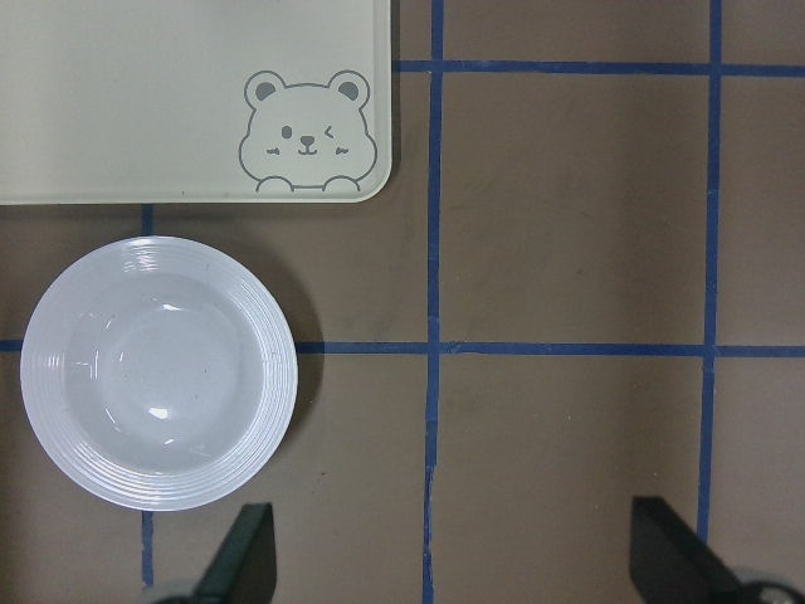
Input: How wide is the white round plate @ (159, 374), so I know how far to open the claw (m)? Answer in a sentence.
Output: The span of the white round plate @ (159, 374) from edge to edge is 0.224 meters.
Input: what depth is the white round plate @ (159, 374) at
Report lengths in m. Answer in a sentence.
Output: The white round plate @ (159, 374) sits 0.500 meters from the camera.
